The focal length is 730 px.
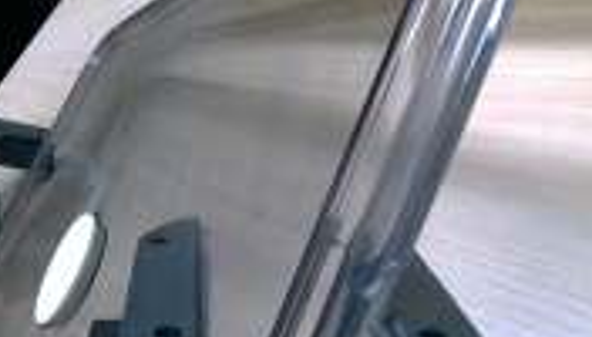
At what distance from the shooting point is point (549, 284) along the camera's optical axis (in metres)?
0.153

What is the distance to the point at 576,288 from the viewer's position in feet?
0.488

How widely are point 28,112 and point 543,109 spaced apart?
0.376m

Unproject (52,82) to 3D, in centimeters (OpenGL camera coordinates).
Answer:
(-16.3, 5.7, -47.8)

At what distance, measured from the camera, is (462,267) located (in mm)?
169

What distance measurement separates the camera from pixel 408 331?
79 millimetres

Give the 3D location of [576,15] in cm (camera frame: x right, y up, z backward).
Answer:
(6.9, 3.7, -19.5)

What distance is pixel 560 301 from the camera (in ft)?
0.490

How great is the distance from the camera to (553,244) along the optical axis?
0.159 meters

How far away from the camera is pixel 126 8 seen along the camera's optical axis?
455 millimetres

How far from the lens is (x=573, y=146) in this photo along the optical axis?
6.73 inches

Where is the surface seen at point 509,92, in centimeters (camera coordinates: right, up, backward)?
(5.3, 1.8, -19.4)

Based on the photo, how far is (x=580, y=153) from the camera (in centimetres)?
16.9
